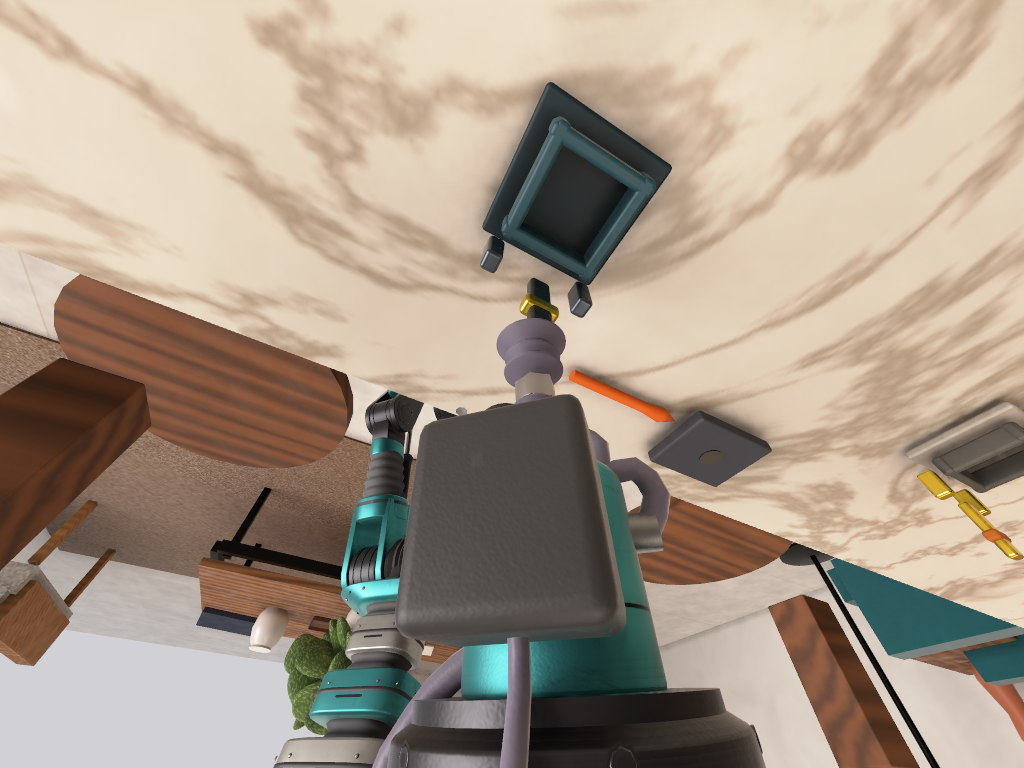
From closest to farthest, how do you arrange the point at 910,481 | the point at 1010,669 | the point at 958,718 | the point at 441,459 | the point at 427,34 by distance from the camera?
the point at 441,459
the point at 427,34
the point at 910,481
the point at 1010,669
the point at 958,718

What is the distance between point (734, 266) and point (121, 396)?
0.456 m

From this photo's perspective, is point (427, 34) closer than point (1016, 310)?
Yes

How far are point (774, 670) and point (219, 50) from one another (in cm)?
390.1

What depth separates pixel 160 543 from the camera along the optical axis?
2.463m

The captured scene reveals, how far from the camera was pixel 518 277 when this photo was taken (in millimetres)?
210

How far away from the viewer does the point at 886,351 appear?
234 mm

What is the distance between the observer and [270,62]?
153 mm

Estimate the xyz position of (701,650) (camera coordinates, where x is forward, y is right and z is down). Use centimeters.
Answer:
(320.3, 162.4, 228.3)

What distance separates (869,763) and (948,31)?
0.691m

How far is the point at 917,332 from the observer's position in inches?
8.85

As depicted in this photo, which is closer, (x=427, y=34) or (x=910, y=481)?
(x=427, y=34)

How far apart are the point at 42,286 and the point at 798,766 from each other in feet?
14.880

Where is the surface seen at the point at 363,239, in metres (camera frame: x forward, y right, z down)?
(0.199, -0.079, -0.077)

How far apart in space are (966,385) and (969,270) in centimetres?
9.9

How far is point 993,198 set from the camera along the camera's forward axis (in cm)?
17.7

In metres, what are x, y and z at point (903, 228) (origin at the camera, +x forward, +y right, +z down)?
(0.187, 0.196, -0.078)

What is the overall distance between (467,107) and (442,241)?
60 millimetres

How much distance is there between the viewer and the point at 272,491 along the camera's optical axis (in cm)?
202.0

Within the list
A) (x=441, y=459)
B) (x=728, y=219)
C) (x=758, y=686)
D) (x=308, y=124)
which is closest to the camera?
(x=441, y=459)

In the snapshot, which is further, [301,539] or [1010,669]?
[301,539]

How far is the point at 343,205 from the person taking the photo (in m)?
0.188

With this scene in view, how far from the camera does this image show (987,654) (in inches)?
62.81
